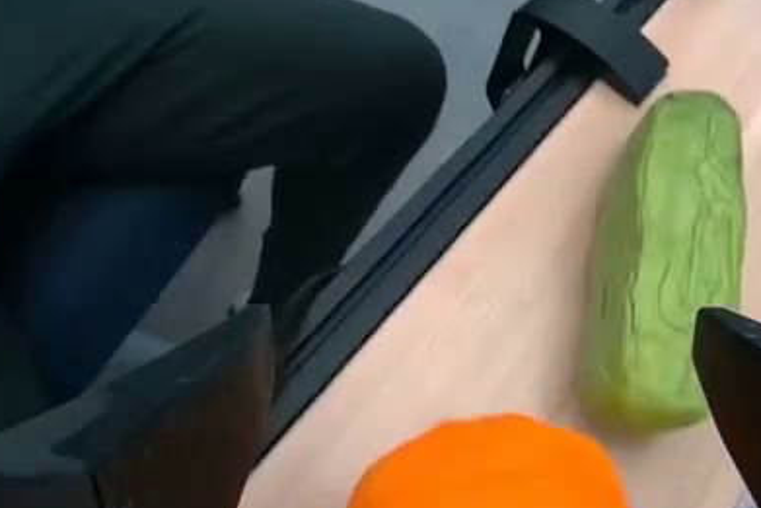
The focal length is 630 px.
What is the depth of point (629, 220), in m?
0.185
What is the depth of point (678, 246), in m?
0.176
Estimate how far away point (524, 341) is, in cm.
19.5
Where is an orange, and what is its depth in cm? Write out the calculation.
Position in the image: (493, 493)
Edges: (355, 491), (623, 491)
Size in the image = 623 − 355 = 268 px
Real size ≈ 5.2 cm
Distance from the camera = focal length × real size ÷ size in the image = 630 × 5.2 ÷ 268 = 12.2 cm
